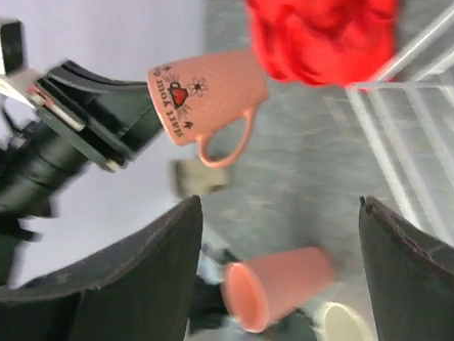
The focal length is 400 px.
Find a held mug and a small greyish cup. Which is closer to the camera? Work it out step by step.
Held mug: pixel (207, 107), depth ≈ 31.1 cm
Small greyish cup: pixel (200, 181), depth ≈ 70.8 cm
Compare the depths: 31.1 < 70.8
Closer: held mug
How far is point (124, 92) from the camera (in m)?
0.339
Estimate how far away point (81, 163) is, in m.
0.362
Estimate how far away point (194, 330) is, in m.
0.625
